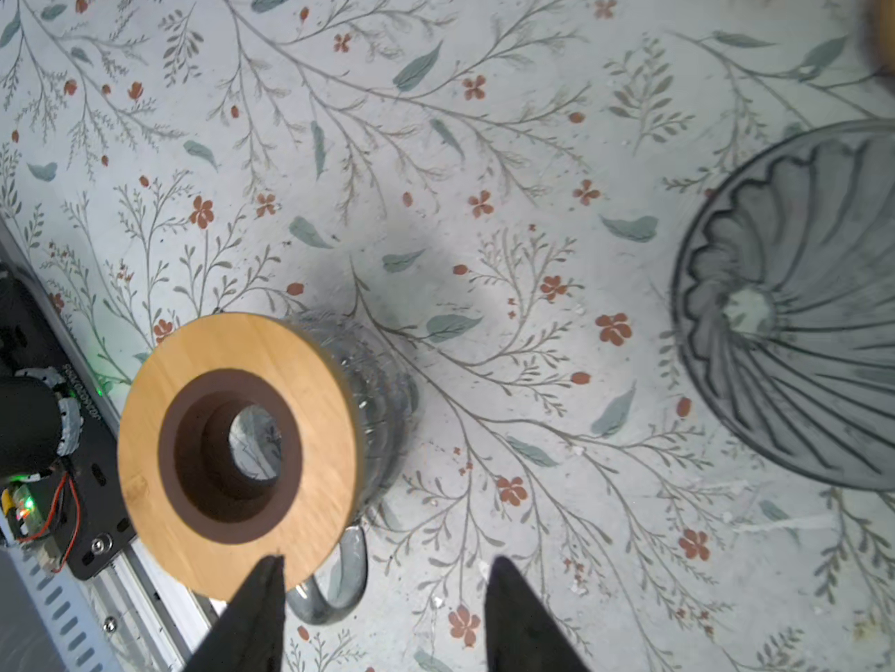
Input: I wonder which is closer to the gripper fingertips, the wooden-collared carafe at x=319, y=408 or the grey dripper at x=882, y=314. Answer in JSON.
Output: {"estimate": "wooden-collared carafe"}
